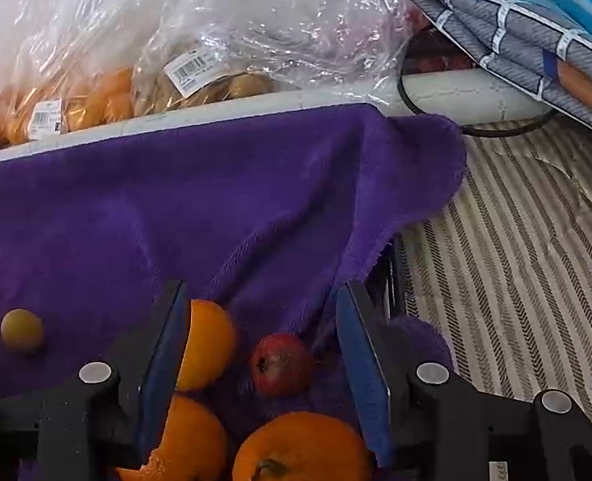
Operator: What distance separates the orange near 206,352 from the camera? A rough figure will do.
Robot: Estimated at 15 cm.
Operator: Who's farther from the camera here, point 224,437 or point 11,73?
Robot: Point 11,73, I'd say.
Operator: From the camera, how far is the small red fruit near 281,363? A rough figure will do.
Robot: Around 15 cm.
Operator: What's the as-the-crow-flies distance from the orange near 206,352 to the small red fruit near 281,363? A rough figure will do.
Robot: It comes to 3 cm.
